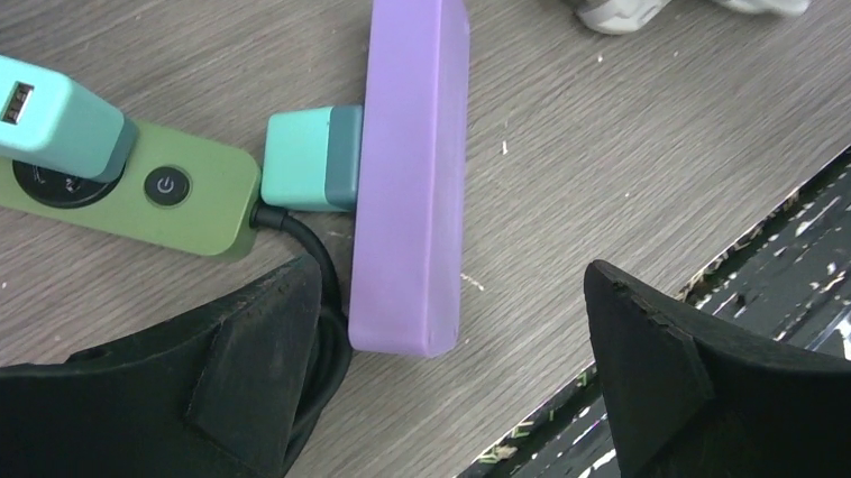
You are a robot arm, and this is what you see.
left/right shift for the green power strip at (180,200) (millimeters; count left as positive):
105
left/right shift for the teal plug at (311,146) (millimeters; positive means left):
57
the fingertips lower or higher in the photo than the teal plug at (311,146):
lower
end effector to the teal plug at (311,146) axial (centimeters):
6.3
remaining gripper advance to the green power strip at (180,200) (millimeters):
41
